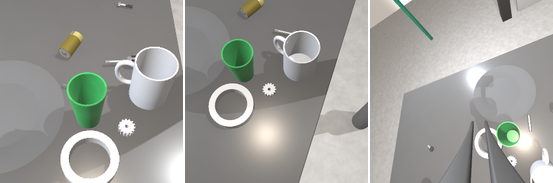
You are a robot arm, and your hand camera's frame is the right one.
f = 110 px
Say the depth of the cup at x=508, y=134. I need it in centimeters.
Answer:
39.3 cm
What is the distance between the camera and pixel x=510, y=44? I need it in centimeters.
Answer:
145.9 cm
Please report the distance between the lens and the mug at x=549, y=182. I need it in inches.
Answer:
11.2 in
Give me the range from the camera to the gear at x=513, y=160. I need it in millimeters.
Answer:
347 mm
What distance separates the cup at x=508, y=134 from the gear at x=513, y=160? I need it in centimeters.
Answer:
8.4 cm
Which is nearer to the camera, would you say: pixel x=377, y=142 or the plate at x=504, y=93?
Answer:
the plate at x=504, y=93
